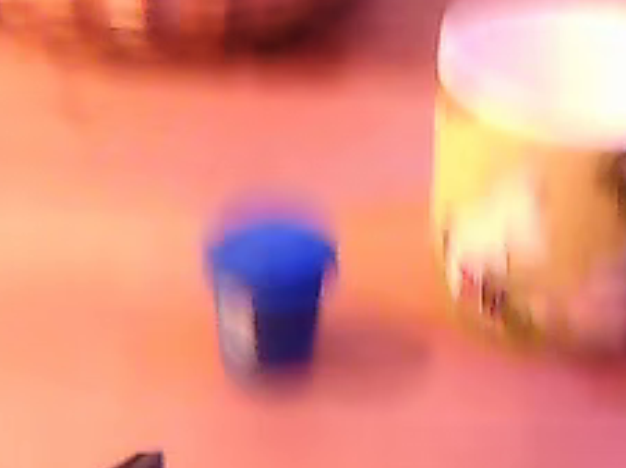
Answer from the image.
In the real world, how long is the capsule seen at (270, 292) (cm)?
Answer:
about 4.5 cm
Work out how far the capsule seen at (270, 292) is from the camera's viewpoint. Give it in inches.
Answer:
about 12.4 in
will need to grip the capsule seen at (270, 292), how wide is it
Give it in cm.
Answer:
about 2.9 cm
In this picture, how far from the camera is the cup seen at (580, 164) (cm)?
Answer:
about 31.9 cm
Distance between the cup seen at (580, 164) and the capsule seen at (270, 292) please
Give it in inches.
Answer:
about 3.3 in
